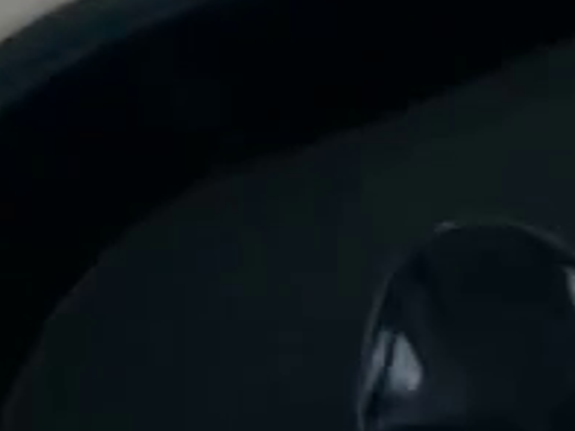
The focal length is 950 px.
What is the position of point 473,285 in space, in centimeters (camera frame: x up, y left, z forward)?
(-0.9, -2.5, 12.7)

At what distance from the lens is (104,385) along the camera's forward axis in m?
0.145

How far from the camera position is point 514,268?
12.7 centimetres

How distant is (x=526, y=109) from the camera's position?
5.80 inches

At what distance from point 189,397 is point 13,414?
25 mm

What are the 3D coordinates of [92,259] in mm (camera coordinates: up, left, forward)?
(-7, 28, 153)

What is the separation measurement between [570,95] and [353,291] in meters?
0.046

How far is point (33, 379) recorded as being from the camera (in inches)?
5.79

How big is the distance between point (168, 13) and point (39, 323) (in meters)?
0.049

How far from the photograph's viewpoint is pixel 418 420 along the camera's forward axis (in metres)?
0.123

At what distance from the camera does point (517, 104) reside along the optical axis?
5.83 inches

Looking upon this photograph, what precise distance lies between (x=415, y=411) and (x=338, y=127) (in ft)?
0.163

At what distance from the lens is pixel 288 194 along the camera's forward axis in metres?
0.150

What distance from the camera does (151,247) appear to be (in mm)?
152

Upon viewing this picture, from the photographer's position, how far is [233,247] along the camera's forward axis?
0.149 meters

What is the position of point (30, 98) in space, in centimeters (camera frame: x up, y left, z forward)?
(1.5, 3.3, 14.2)
